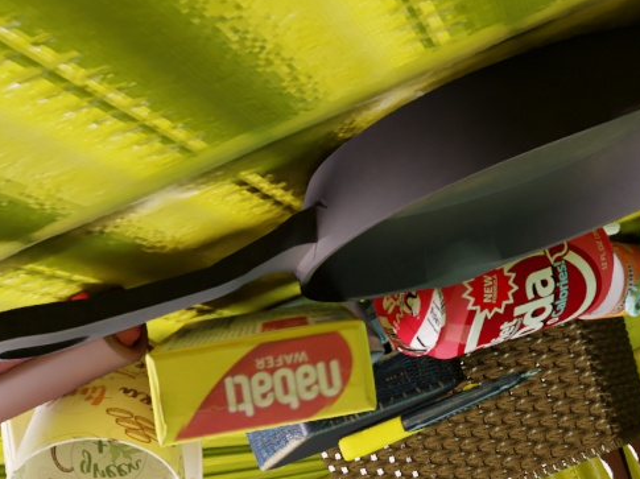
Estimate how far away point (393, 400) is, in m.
0.971
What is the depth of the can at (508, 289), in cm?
72.1
